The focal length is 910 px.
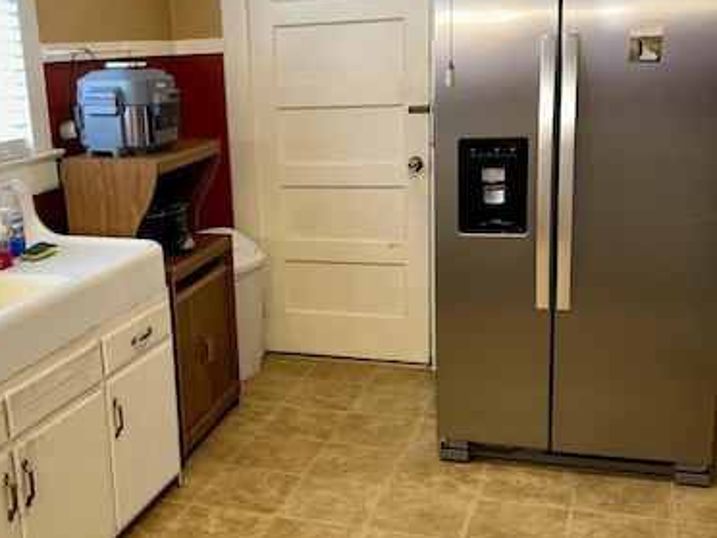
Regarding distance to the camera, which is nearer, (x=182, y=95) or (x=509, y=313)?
(x=509, y=313)

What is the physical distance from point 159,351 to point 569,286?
4.41 feet

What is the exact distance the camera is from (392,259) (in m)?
4.16

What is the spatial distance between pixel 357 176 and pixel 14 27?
168 centimetres

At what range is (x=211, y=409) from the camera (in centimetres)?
347

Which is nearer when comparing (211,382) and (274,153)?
(211,382)

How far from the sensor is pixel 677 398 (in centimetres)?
305

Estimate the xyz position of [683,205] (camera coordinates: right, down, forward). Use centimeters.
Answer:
(100, -20, 290)

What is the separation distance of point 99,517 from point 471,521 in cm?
116

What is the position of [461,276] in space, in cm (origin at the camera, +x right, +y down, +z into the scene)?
(35, 3, 310)

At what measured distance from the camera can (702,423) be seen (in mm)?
3050

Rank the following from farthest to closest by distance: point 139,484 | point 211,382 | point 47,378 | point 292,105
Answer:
point 292,105 > point 211,382 > point 139,484 > point 47,378

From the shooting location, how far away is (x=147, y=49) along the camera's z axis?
3.90 m

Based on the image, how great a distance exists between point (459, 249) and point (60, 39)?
1611 mm

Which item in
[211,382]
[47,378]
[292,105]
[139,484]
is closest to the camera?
[47,378]

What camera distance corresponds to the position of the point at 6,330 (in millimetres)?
2062

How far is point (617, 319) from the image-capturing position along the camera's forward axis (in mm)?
3023

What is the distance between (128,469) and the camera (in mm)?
2685

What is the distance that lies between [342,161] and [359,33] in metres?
0.56

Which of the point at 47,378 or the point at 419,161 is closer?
the point at 47,378

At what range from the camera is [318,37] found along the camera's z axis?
13.2 ft

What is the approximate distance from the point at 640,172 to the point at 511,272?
19.9 inches

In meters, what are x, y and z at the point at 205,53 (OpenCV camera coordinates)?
(-0.71, -1.00, 4.16)
